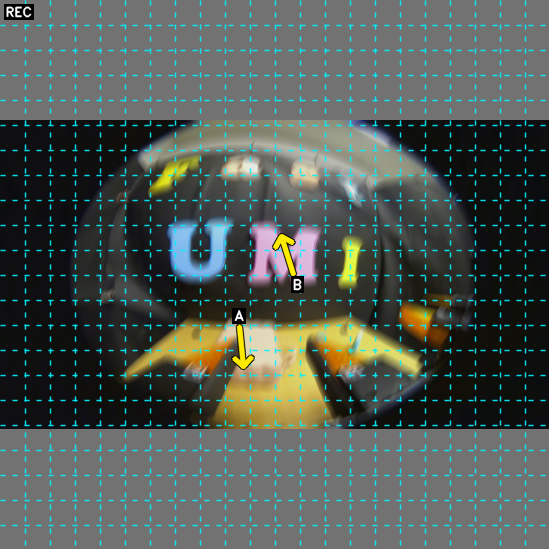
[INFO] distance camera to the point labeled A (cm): 29
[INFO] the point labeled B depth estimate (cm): 64
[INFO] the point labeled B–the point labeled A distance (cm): 62
